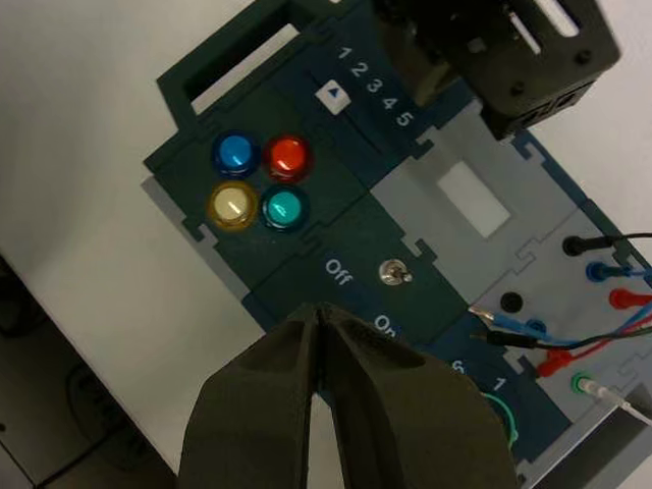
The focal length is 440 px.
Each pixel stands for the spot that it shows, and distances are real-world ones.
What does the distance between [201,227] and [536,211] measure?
0.219m

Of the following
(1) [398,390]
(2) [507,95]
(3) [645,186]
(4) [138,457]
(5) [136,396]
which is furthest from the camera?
(4) [138,457]

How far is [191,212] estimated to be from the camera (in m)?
0.271

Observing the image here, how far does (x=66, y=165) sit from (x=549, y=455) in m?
0.415

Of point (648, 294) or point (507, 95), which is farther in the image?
point (648, 294)

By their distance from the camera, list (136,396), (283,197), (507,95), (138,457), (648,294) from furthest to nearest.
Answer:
(138,457)
(136,396)
(648,294)
(283,197)
(507,95)

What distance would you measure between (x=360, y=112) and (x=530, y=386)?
0.208m

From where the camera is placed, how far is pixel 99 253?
0.344m

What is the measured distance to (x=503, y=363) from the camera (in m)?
0.285

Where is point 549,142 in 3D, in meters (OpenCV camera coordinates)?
(0.194, -0.090, 0.391)

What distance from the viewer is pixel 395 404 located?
0.075 metres

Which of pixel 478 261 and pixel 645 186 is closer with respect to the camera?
pixel 478 261

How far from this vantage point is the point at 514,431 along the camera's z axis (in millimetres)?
282

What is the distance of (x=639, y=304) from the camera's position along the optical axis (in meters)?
0.290

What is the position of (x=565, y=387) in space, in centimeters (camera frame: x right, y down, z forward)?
(15.2, 9.2, 28.8)

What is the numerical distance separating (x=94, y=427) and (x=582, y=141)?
62.3cm

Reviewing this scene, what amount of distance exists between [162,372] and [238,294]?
0.127 m

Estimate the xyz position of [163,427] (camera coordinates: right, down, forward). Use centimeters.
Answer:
(-13.1, 14.7, 33.9)

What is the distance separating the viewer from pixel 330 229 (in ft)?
0.916

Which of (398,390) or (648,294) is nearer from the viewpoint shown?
(398,390)

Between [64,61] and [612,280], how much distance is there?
0.452m

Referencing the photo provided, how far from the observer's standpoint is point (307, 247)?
0.277m

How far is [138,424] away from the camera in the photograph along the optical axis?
0.338 meters
